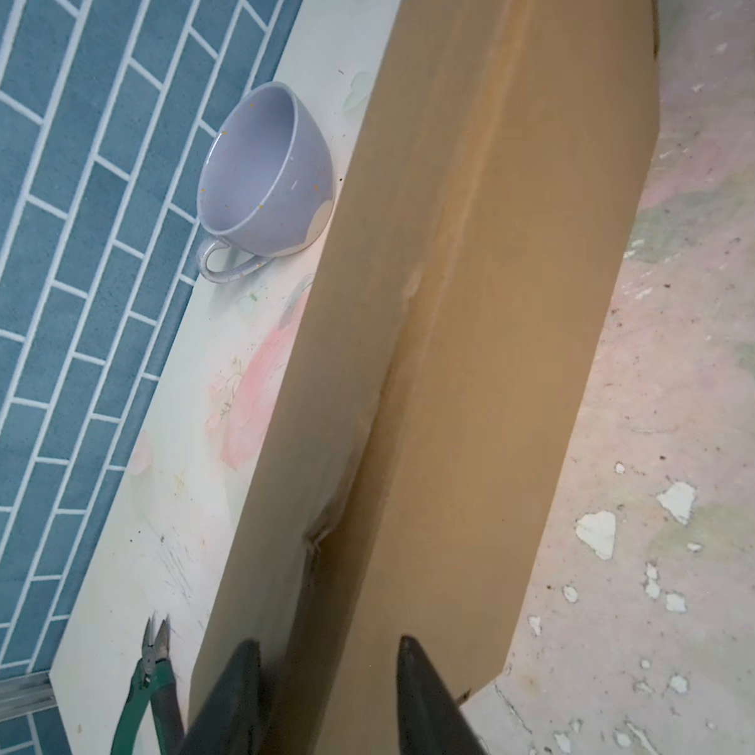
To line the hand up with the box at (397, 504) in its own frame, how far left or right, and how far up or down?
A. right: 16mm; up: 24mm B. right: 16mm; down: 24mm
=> A
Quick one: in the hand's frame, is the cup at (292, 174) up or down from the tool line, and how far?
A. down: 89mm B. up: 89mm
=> B
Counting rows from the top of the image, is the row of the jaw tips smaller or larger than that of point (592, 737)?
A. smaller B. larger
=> A
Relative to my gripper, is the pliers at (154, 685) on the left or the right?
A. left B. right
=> A
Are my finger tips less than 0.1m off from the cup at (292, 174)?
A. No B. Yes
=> A
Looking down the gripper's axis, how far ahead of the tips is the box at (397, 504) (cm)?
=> 1.6cm
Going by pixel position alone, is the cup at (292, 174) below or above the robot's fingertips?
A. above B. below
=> A
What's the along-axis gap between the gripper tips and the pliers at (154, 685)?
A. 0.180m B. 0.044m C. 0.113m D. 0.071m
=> A
